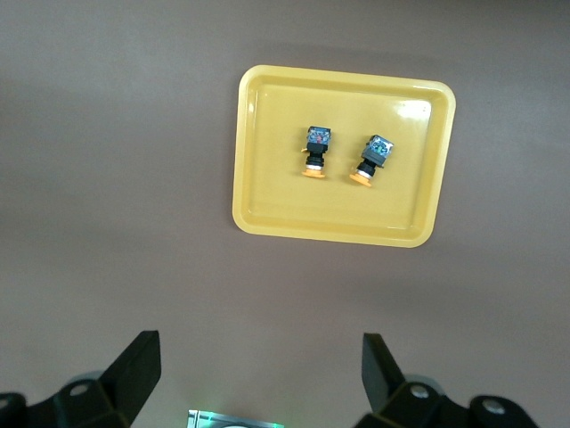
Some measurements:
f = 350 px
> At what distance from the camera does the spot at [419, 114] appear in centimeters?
56.0 cm or so.
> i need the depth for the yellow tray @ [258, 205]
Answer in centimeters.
I'd estimate 59.6 cm.
